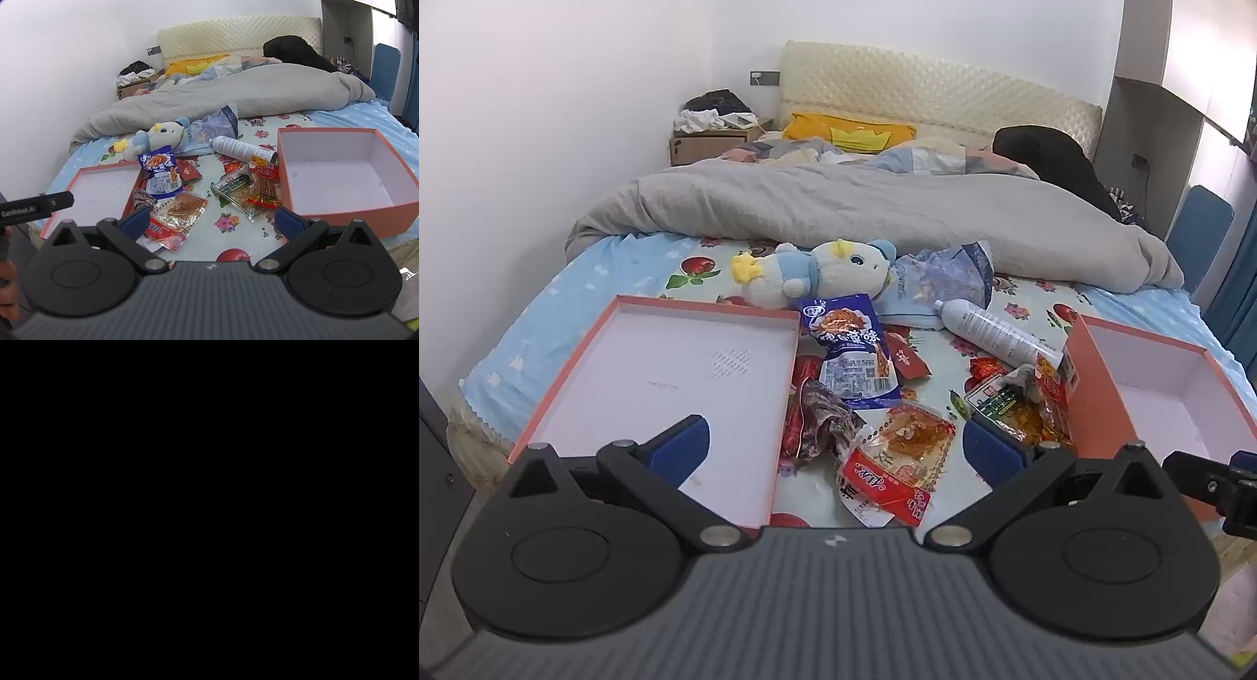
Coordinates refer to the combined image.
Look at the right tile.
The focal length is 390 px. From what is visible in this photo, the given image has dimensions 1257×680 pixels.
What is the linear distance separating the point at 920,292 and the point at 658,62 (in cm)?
165.3

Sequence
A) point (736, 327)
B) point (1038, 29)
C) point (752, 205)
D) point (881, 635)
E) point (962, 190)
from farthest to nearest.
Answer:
point (1038, 29), point (962, 190), point (752, 205), point (736, 327), point (881, 635)

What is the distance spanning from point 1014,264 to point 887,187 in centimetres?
38.4

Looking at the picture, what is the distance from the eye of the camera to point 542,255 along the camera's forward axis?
39.04 inches

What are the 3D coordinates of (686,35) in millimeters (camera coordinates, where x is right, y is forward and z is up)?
(-767, 1477, 1498)

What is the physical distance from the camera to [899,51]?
168.3 cm

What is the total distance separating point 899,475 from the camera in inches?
15.88

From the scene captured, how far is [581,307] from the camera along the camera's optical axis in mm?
597

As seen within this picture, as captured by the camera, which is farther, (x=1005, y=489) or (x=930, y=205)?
(x=930, y=205)

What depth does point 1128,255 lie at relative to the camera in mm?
845

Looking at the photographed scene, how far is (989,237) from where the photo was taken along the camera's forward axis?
31.85 inches

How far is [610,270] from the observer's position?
688mm

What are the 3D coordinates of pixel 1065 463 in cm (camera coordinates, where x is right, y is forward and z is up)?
(5.6, 8.0, -3.4)

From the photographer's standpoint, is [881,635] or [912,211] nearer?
[881,635]

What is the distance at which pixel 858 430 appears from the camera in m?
0.438

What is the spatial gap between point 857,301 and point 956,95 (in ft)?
5.779

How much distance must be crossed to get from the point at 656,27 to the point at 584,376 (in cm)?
165.3
